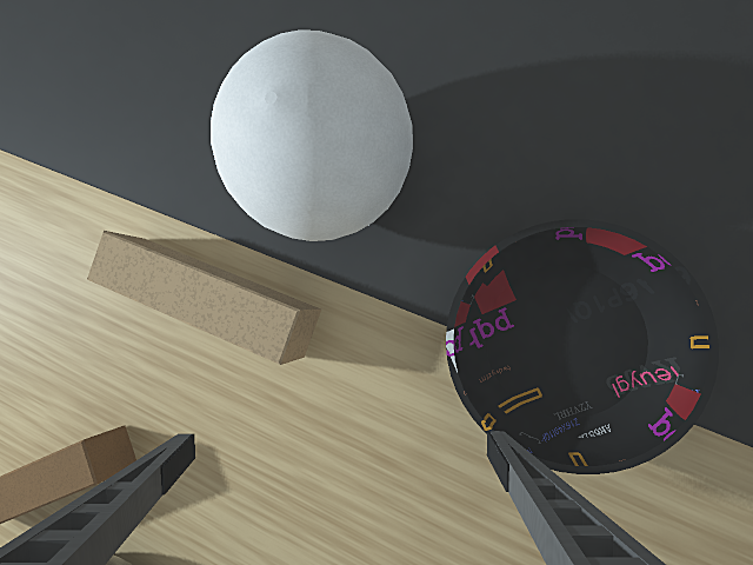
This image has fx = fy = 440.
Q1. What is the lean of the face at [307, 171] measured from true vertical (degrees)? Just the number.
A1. 53

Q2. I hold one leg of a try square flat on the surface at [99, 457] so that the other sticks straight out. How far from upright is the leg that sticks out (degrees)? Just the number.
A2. 90

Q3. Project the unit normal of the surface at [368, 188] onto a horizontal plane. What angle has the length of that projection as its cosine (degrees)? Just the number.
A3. 25

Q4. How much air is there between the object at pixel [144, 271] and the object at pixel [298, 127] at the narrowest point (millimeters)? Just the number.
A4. 24

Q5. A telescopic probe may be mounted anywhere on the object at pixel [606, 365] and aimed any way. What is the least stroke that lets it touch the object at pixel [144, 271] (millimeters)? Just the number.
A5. 52

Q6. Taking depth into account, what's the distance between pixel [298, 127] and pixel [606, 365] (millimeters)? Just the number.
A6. 128

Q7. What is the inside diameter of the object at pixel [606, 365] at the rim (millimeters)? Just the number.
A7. 76

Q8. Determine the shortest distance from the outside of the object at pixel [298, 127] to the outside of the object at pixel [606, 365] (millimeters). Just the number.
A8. 35

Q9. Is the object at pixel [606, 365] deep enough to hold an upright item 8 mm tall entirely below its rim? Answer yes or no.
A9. Yes.

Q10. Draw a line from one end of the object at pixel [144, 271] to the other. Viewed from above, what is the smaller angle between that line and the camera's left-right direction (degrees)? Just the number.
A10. 21

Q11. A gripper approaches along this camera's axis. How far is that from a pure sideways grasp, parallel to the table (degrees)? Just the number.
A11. 77

